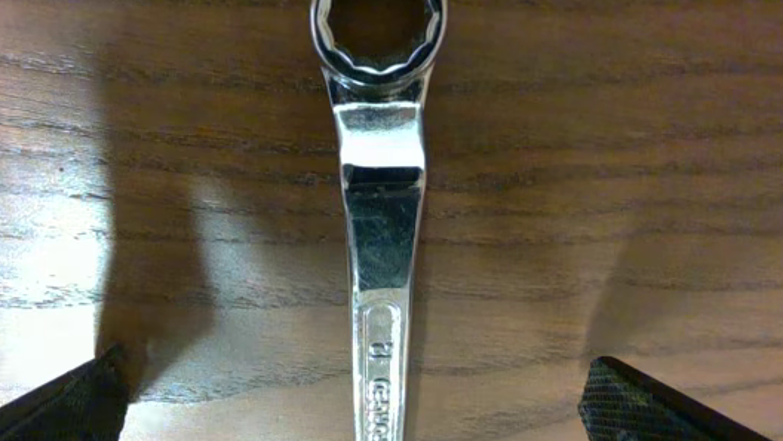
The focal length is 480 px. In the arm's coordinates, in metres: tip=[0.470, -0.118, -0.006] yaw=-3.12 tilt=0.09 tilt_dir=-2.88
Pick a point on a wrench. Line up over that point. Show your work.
Wrench: pixel (383, 238)
Where the gripper would land: (346, 382)
Error right in the picture ≈ 0.006 m
Error up in the picture ≈ 0.035 m
Picture right, in the arm's axes = (cos(yaw), sin(yaw)) = (cos(-3.12), sin(-3.12)) = (-1.000, -0.022)
Picture up, in the arm's axes = (-sin(yaw), cos(yaw)) = (0.022, -1.000)
Move = error right × picture right + error up × picture up = 0.006 × (-1.000, -0.022) + 0.035 × (0.022, -1.000) = (-0.005, -0.035) m
Target = tip + move = (0.470, -0.118) + (-0.005, -0.035) = (0.465, -0.153) m
Length of the move = √((-0.005)² + (-0.035)²) = 0.035 m
Already lined up (within 0.02 m)? 0.035 ≥ 0.02, so no
